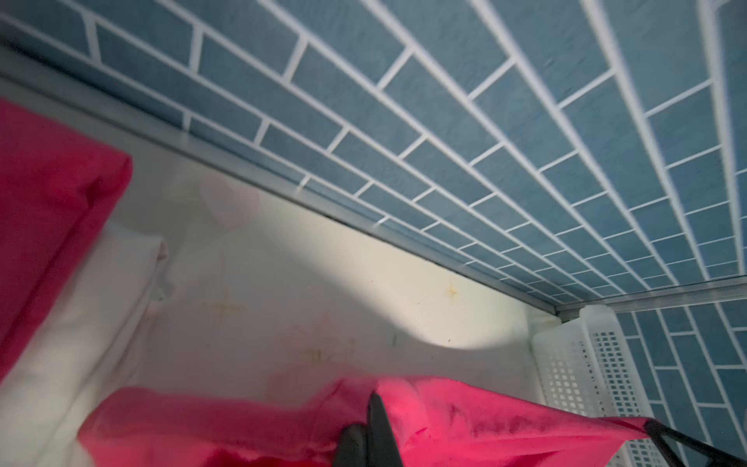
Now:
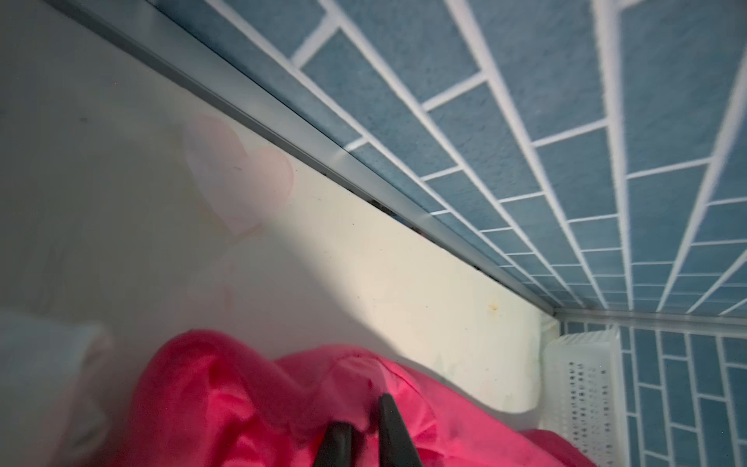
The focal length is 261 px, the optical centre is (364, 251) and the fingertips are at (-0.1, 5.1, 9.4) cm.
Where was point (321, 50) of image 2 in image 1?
[266, 134]
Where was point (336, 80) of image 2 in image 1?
[279, 146]
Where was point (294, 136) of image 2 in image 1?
[266, 182]
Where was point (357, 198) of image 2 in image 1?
[313, 213]
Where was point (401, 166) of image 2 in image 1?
[338, 189]
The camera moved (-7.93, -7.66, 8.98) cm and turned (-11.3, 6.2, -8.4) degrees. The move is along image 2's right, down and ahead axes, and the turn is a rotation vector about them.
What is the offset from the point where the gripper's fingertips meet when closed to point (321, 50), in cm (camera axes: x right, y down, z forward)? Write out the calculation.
Match in image 1: (266, 134)
Lens distortion: small
Without the rotation = (266, 134) rotated by (11.3, -6.2, 8.4) degrees = (243, 39)
Shift in x = 243 − 321 = -78 px
Pixels from centre = 243 − 364 = -121 px
Depth = (focal length × move right − pixels from centre × move ahead) / shift = (261 × (-7.93) − (-121) × 8.98) / (-78) = (-2069.73 − (-1086.58)) / (-78) = -983.15 / (-78) = 12.6 cm
Right of the camera ≈ -2.1 cm
Down from the camera ≈ -9.1 cm
From the fingertips = (right, down, depth) − fingertips = (-2.1, -9.1, 12.6) − (-0.1, 5.1, 9.4) = (-2.0, -14.2, 3.2) cm
Is that point where the fingertips would close? no
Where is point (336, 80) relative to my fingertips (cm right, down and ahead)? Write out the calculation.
Match in image 1: (279, 146)
Lens distortion: small
Without the rotation = (279, 146) rotated by (11.3, -6.2, 8.4) degrees = (258, 58)
Shift in x = 258 − 336 = -78 px
Pixels from centre = 258 − 364 = -106 px
Depth = (focal length × move right − pixels from centre × move ahead) / shift = (261 × (-7.93) − (-106) × 8.98) / (-78) = (-2069.73 − (-951.88)) / (-78) = -1117.85 / (-78) = 14.3 cm
Right of the camera ≈ -1.6 cm
Down from the camera ≈ -8.8 cm
From the fingertips = (right, down, depth) − fingertips = (-1.6, -8.8, 14.3) − (-0.1, 5.1, 9.4) = (-1.5, -13.9, 4.9) cm
Is that point where the fingertips would close? no
